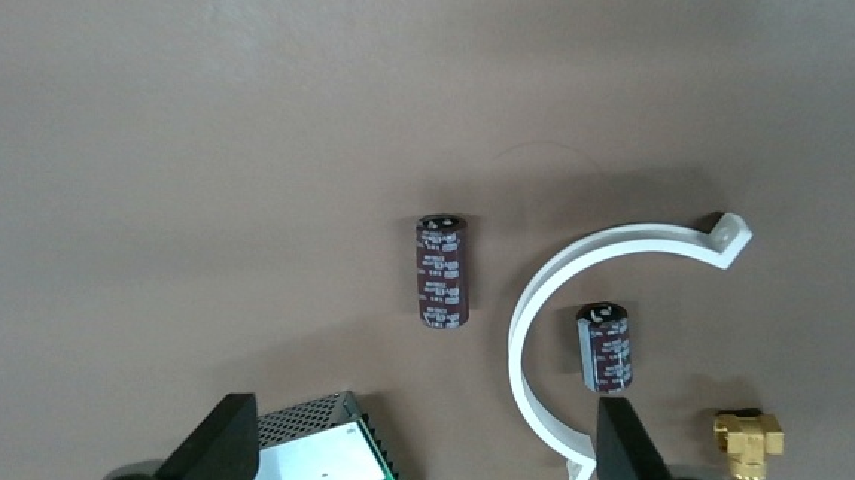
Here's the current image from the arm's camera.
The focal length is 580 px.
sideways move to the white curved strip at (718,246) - right: 15.3 centimeters
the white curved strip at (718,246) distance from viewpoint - 32.3 centimeters
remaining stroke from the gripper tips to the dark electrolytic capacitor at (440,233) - 15.6 centimeters
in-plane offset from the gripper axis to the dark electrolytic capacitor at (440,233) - left: 0.3 centimeters / up: 3.6 centimeters
